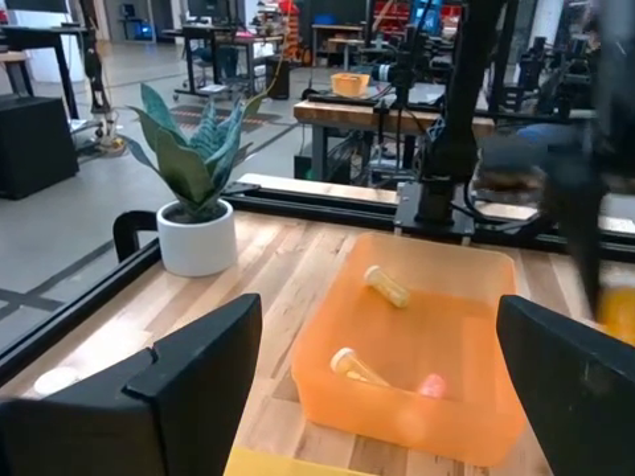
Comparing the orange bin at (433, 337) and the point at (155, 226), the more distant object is the point at (155, 226).
